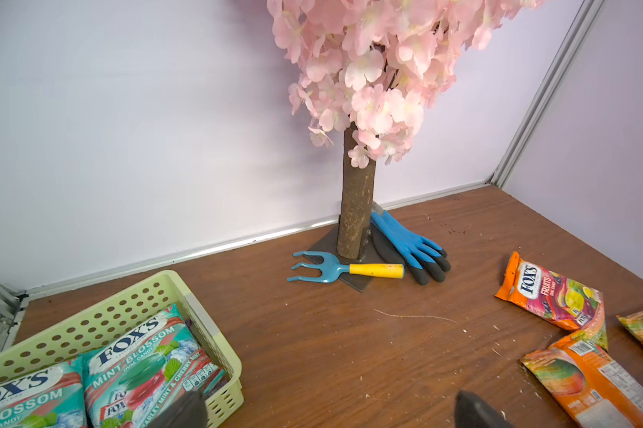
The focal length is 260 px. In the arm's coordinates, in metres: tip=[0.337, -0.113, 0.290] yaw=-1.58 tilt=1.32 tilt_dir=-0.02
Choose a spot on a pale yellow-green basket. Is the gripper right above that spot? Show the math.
Pale yellow-green basket: pixel (116, 315)
Spot straight below the gripper: below the image
Gap right in the image ≈ -0.283 m
Gap up in the image ≈ 0.171 m
Image right, in the arm's axes = (cos(yaw), sin(yaw)) = (cos(-1.58), sin(-1.58)) = (-0.009, -1.000)
Image up, in the arm's axes = (-sin(yaw), cos(yaw)) = (1.000, -0.009)
Move = gap right × image right + gap up × image up = -0.283 × (-0.009, -1.000) + 0.171 × (1.000, -0.009) = (0.174, 0.281) m
New position = tip + move = (0.337, -0.113) + (0.174, 0.281) = (0.511, 0.168) m
Distance to move = √(0.174² + 0.281²) = 0.331 m
Lined up (within 0.02 m)? 0.331 ≥ 0.02, so no
